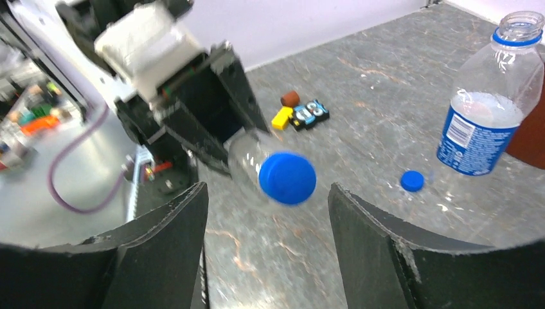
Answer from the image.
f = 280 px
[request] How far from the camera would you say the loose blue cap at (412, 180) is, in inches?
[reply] 15.3 inches.
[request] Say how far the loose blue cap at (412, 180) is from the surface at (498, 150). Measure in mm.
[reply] 119 millimetres.
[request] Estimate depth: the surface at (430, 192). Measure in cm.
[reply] 38.4 centimetres.
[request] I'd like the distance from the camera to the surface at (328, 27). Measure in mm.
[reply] 778 millimetres.
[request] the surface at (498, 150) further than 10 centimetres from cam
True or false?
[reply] True.
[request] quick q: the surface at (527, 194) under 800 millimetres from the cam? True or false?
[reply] True.
